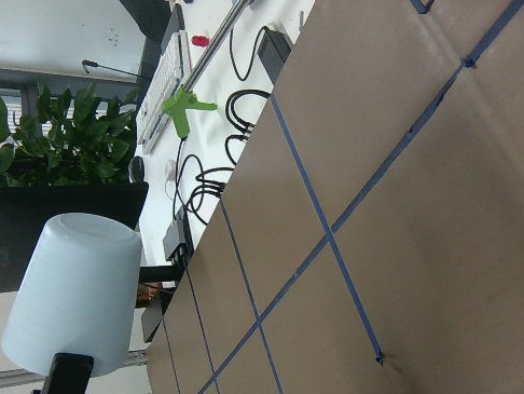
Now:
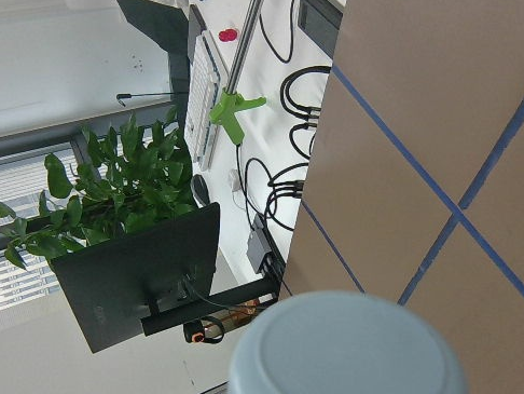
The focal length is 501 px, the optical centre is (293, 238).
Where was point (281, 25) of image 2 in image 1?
[246, 48]
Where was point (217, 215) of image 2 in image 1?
[143, 193]
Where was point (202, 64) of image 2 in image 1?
[170, 58]
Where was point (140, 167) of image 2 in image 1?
[85, 136]
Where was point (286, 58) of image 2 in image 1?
[242, 77]
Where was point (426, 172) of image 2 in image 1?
[315, 197]
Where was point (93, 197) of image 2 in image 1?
[28, 150]
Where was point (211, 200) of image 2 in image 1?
[144, 182]
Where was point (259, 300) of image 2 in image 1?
[162, 284]
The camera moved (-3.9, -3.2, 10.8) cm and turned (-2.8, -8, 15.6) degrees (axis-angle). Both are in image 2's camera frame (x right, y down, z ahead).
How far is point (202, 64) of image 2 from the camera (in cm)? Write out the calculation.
Same point in image 1: (170, 58)
Lens distortion: small
With the camera's turn undone = (170, 58) rotated by (2.8, 8, -15.6) degrees = (194, 66)
Shift in x = 194 - 202 = -8 px, too small to triangulate
Estimated depth ≈ 113.3 cm
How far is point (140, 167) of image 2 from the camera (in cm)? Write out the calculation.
Same point in image 1: (85, 136)
Lens distortion: small
With the camera's turn undone = (85, 136) rotated by (2.8, 8, -15.6) degrees = (139, 165)
Shift in y = 165 - 167 = -2 px, too small to triangulate
Estimated depth ≈ 289.8 cm
